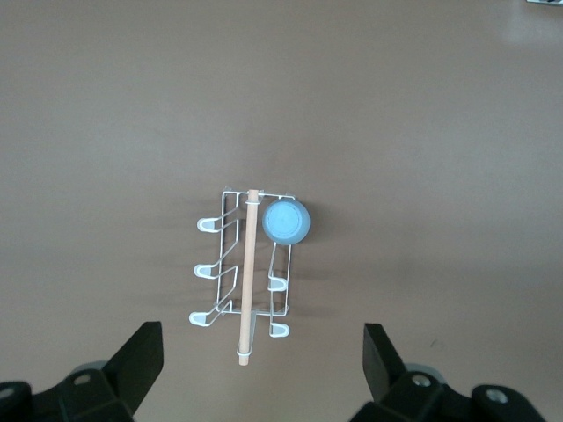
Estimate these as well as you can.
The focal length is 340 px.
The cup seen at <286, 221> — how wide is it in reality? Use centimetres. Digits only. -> 7.1
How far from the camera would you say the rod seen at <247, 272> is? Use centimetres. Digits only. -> 47.1
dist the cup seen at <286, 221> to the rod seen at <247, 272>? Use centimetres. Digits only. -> 9.0
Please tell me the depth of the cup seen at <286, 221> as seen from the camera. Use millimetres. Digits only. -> 480
